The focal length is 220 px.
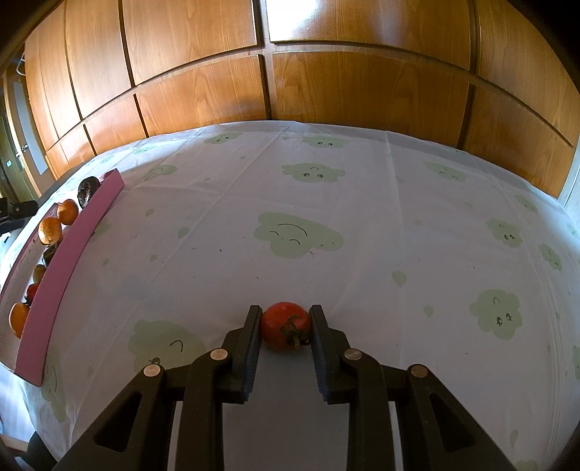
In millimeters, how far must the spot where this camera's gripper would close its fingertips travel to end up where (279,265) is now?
35

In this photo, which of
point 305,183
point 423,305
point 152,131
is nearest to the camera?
point 423,305

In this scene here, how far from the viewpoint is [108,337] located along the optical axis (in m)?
0.110

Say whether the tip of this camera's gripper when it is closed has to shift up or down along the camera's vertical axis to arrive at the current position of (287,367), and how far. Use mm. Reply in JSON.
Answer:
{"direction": "down", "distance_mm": 22}

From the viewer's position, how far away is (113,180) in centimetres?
23.1

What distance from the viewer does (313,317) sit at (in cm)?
10.9

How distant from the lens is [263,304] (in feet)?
0.425

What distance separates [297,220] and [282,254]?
3.8 centimetres

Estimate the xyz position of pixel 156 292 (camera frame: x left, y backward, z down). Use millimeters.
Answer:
(91, -136, 28)

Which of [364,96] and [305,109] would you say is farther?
[305,109]

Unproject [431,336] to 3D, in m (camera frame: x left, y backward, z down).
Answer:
(-0.087, -0.105, 0.050)

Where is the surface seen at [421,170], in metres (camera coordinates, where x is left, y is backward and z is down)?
(-0.173, -0.231, -0.105)

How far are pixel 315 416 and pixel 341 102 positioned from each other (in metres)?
0.433

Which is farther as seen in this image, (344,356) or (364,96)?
(364,96)

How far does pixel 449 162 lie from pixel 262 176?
28.1 centimetres

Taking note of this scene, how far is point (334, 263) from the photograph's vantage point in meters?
0.147

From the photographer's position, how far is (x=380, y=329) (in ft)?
0.371

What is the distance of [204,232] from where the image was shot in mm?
174

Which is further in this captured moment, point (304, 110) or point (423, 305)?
point (304, 110)

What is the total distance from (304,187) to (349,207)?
51mm

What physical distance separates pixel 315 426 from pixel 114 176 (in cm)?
35.2

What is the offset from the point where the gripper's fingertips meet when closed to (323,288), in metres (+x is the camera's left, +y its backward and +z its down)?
(-0.022, -0.006, -0.015)

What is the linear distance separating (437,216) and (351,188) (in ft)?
0.296

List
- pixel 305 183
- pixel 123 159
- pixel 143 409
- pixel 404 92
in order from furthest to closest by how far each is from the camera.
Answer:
pixel 123 159 > pixel 404 92 > pixel 305 183 > pixel 143 409

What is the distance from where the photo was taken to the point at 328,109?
0.343m

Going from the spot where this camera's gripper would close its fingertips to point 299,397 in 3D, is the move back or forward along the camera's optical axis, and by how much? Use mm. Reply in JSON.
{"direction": "back", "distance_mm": 38}

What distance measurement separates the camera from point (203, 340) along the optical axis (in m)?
0.114
